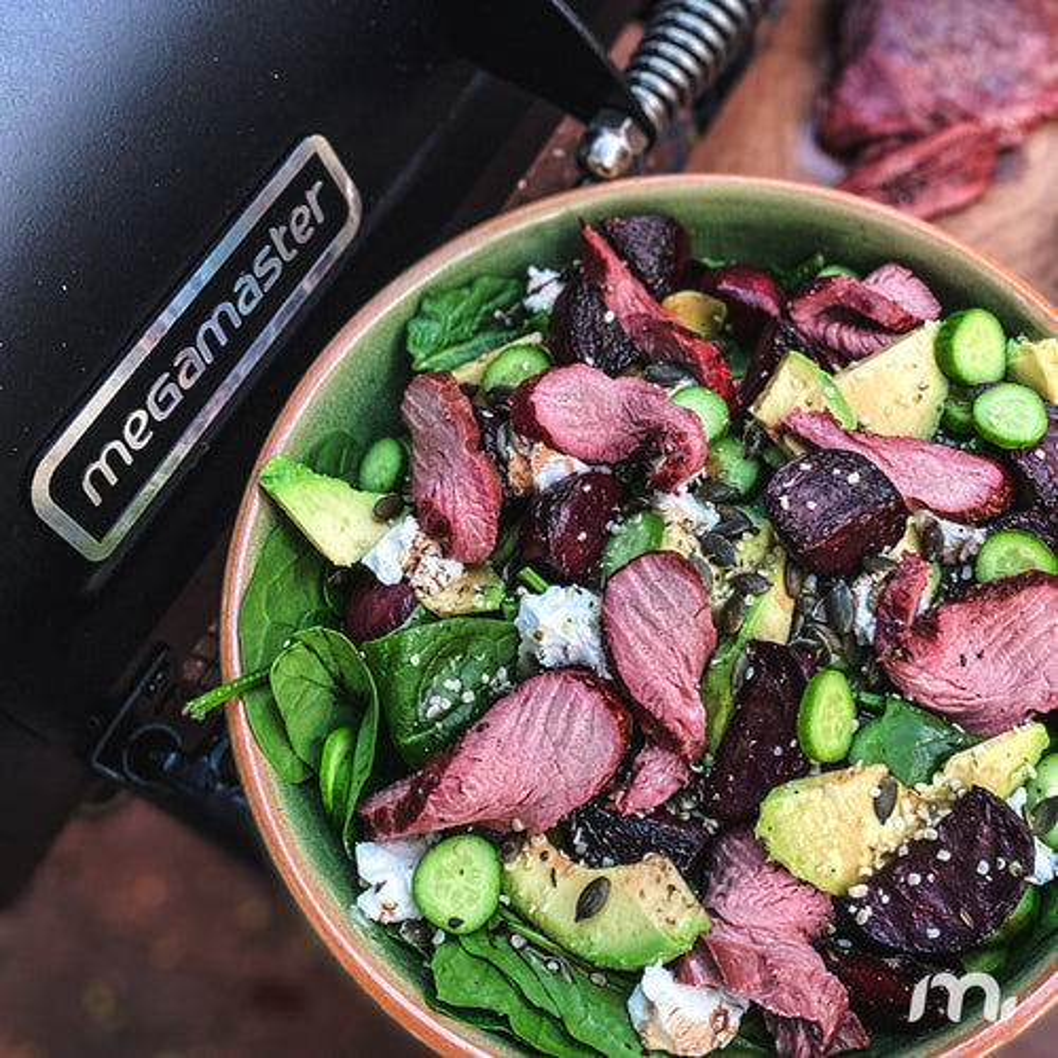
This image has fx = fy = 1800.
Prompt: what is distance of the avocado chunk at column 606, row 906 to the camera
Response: 51.8 centimetres

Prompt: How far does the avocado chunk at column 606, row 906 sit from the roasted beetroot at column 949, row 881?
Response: 9.7 centimetres

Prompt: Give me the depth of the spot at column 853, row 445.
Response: 54.4 centimetres

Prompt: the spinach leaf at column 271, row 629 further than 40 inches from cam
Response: no

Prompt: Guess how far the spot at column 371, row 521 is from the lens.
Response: 56.7 centimetres

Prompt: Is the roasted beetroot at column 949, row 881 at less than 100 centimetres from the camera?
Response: yes

